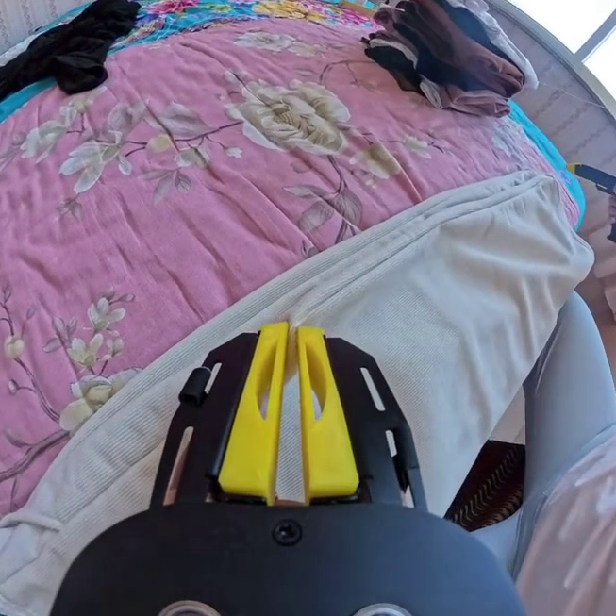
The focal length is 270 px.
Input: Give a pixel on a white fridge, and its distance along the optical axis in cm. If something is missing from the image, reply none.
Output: none
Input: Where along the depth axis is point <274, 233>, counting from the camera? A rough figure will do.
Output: about 25 centimeters
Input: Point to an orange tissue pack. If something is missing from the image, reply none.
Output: none
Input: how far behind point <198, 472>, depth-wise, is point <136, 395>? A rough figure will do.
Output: about 11 centimeters
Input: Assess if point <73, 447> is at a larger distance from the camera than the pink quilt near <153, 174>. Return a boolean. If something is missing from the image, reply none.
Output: false
